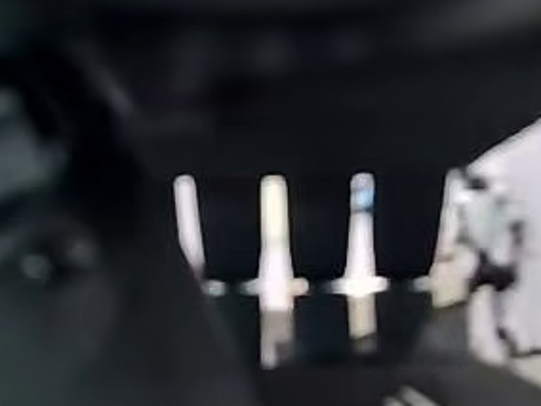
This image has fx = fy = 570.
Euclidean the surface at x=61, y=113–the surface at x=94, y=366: 0.027 m
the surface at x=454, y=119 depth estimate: 0.065 m
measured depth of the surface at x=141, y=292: 0.066 m
